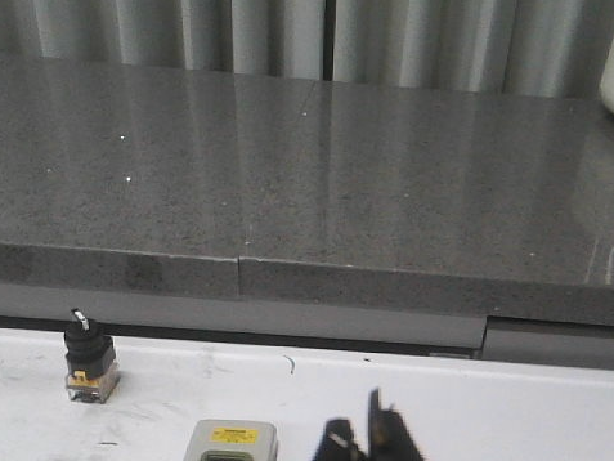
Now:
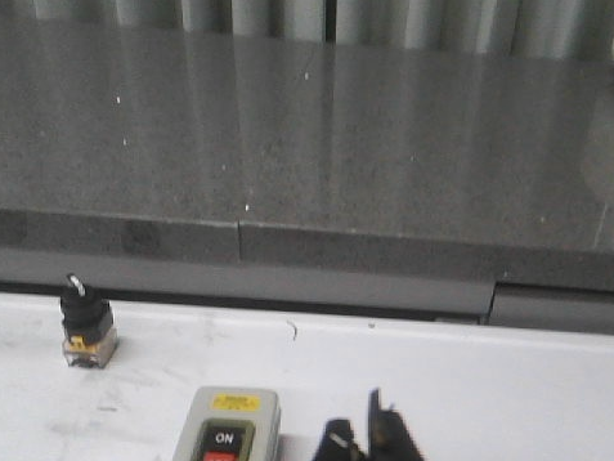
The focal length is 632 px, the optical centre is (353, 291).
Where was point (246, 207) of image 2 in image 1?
[246, 243]
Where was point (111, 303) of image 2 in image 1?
[113, 337]
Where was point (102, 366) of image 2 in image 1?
[103, 400]
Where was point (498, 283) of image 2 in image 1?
[490, 318]
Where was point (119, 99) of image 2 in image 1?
[122, 137]
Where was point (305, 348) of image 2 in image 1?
[302, 381]
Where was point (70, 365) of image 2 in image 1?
[72, 399]
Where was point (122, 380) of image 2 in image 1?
[123, 414]
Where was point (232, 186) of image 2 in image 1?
[232, 222]
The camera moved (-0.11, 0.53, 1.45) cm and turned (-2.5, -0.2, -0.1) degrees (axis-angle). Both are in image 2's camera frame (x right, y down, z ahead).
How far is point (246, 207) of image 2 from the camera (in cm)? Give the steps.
In image 1: (246, 243)
Lens distortion: small
Corrected for the turn = (246, 243) rotated by (2.5, 0.2, 0.1) degrees = (248, 215)
Disparity in y = 215 − 207 = 8 px, too small to triangulate
Depth by eye ≈ 54.0 cm
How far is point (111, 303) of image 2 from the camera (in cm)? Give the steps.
In image 1: (113, 337)
Lens distortion: small
Corrected for the turn = (113, 337) rotated by (2.5, 0.2, 0.1) degrees = (116, 309)
Disparity in y = 309 − 303 = 6 px, too small to triangulate
Depth by eye ≈ 57.2 cm
